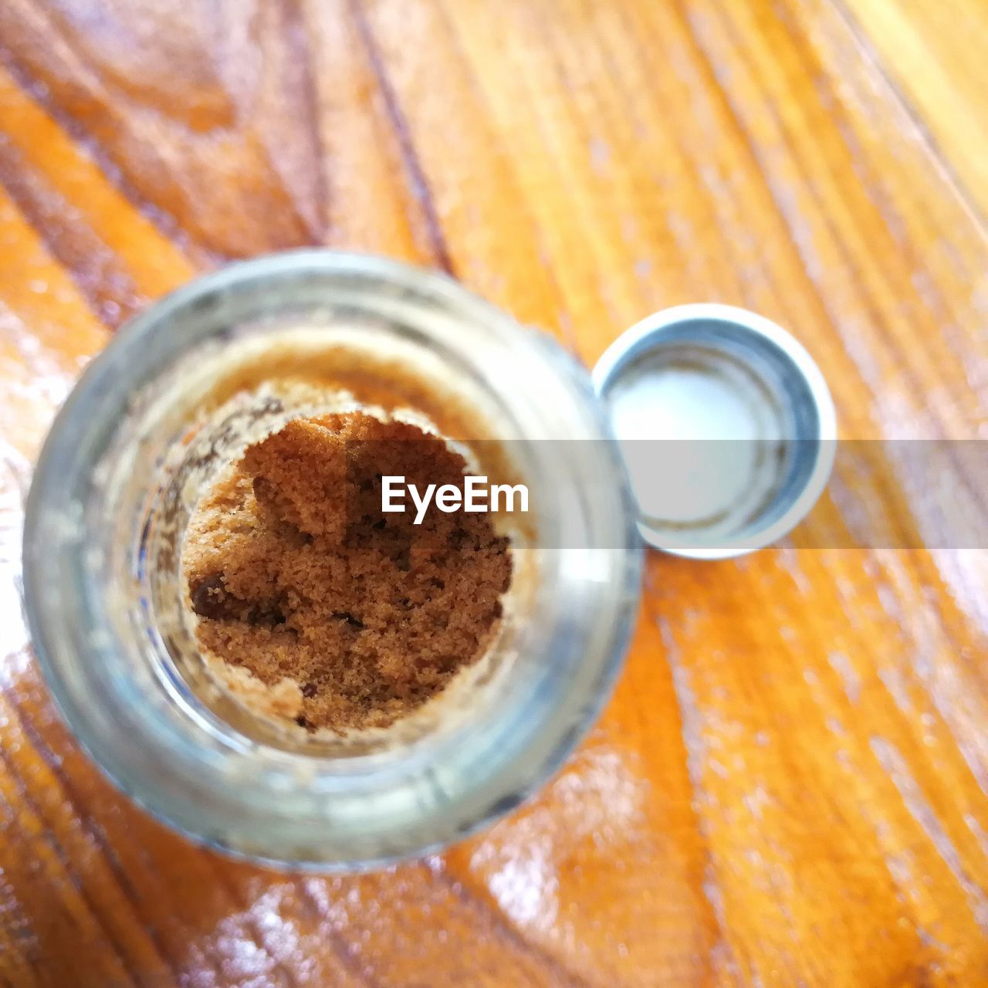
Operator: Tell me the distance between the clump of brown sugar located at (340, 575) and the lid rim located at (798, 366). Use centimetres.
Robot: 7.3
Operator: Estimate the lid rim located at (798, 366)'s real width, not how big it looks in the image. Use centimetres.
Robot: 3.6
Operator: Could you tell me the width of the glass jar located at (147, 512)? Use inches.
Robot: 2.6
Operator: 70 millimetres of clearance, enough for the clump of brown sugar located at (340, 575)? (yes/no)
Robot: Yes.
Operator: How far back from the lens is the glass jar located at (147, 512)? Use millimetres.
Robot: 147
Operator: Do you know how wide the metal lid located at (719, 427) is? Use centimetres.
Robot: 3.9
